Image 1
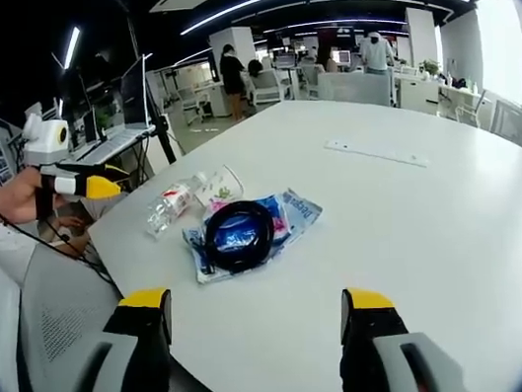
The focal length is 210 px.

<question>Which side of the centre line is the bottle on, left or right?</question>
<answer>left</answer>
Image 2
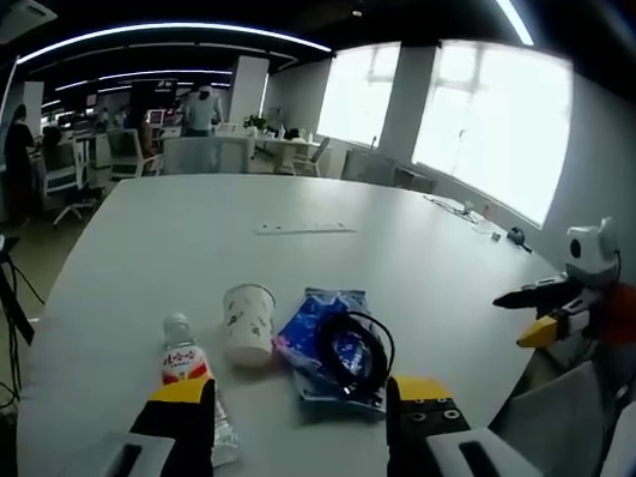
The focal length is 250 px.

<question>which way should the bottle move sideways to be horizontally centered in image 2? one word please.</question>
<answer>right</answer>
